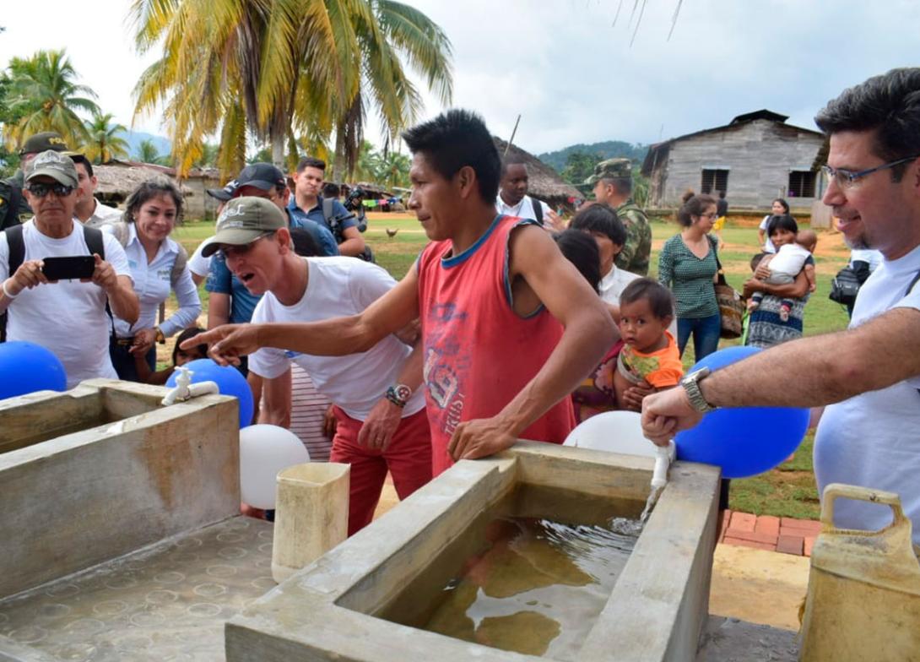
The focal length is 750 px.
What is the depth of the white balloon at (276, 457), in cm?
269.1
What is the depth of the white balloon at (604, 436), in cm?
255.9
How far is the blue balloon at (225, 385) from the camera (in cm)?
309.8
